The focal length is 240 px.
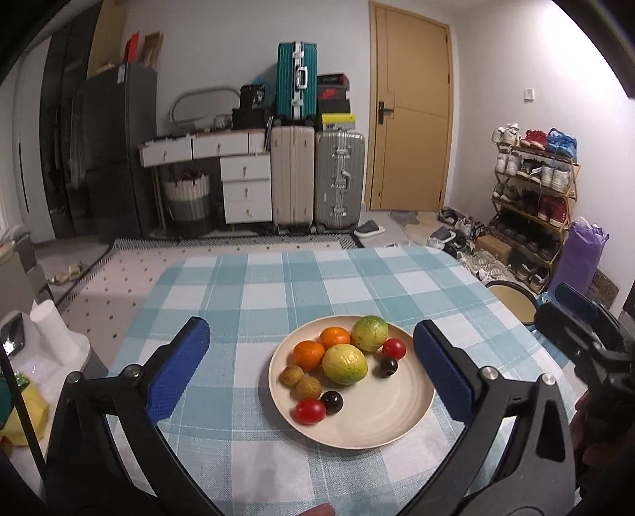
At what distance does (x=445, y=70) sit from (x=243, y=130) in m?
2.164

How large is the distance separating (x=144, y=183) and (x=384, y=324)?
79.08 inches

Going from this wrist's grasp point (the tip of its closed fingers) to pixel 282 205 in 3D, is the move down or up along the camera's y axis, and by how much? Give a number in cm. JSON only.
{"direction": "up", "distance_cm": 34.3}

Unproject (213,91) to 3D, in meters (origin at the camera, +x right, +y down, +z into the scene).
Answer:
(-0.819, -1.317, 1.619)

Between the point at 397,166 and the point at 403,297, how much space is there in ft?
6.866

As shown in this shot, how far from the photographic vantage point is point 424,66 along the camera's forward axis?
68.21 inches

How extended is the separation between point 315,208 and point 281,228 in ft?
0.947

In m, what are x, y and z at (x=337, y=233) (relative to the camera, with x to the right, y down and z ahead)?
(0.198, -0.116, 1.824)

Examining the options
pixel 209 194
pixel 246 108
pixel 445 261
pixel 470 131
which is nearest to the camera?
pixel 445 261

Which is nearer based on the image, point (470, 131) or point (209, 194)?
point (209, 194)

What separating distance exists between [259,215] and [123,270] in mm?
1062

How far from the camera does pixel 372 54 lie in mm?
1670

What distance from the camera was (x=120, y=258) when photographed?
54.94 inches

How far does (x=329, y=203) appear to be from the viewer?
173.4 centimetres

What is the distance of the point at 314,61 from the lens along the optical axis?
1328mm

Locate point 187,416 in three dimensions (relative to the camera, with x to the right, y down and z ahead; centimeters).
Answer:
(-14.4, 19.5, 20.6)

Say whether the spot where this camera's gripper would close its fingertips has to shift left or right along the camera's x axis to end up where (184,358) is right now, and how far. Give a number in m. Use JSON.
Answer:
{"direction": "left", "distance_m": 0.050}

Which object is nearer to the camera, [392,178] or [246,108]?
[246,108]

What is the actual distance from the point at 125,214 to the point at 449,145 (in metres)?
3.113

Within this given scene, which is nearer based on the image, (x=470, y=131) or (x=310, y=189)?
(x=310, y=189)

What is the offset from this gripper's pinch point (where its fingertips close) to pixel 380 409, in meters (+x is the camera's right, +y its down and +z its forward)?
(0.080, 0.151, 0.098)

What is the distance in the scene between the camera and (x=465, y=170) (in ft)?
6.700

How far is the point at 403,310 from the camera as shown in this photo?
392 mm

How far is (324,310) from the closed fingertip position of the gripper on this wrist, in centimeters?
27.7

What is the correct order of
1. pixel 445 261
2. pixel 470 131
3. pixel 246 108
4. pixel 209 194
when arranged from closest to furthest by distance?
pixel 445 261 < pixel 246 108 < pixel 209 194 < pixel 470 131

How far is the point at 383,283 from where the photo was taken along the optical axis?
0.465 metres

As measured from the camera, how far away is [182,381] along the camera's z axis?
75mm
